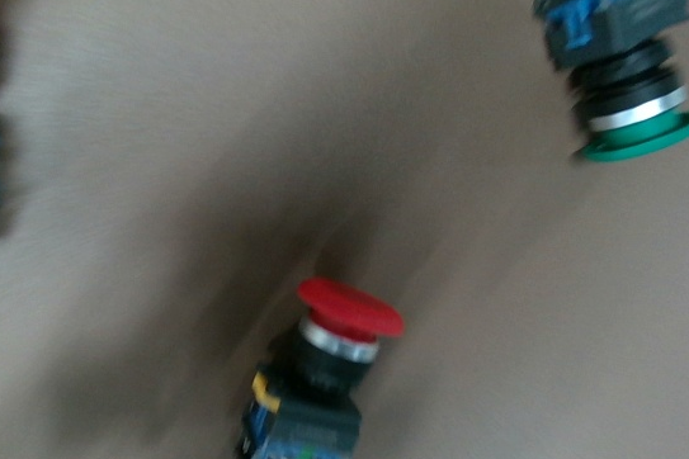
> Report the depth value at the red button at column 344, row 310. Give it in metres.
0.164 m.
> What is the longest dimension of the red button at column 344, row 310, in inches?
1.5 in.
